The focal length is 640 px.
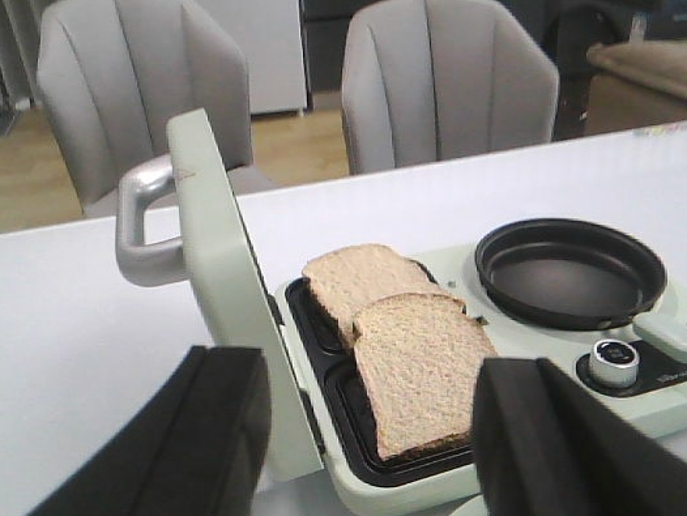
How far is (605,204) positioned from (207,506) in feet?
2.736

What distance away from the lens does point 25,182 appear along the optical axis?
9.416ft

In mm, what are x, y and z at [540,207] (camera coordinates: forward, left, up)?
(825, -256, 66)

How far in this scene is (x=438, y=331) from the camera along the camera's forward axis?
0.490 metres

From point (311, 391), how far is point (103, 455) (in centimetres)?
40.3

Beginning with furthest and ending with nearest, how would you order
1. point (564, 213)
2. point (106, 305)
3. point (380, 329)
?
point (564, 213), point (106, 305), point (380, 329)

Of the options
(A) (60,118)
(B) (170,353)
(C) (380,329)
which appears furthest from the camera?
(A) (60,118)

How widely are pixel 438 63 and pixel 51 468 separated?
114.7 centimetres

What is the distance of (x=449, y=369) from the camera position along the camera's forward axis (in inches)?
18.19

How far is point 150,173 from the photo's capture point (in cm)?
43.2

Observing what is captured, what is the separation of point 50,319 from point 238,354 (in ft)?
2.076

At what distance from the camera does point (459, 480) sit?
1.357ft

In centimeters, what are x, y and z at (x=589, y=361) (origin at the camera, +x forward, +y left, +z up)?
(47.0, -18.2, -7.6)

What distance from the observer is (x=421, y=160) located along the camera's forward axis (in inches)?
57.02

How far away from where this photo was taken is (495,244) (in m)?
0.616

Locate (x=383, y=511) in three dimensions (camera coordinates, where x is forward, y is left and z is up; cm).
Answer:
(40.8, -2.5, -15.9)

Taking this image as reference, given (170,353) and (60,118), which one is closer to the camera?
(170,353)

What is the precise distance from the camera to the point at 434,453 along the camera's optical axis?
420mm

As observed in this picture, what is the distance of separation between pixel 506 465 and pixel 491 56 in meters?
1.394

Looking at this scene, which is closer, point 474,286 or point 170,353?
point 474,286

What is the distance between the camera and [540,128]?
4.464 ft

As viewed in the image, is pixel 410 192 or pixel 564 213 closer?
pixel 564 213

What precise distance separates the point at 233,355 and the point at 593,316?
1.472 feet
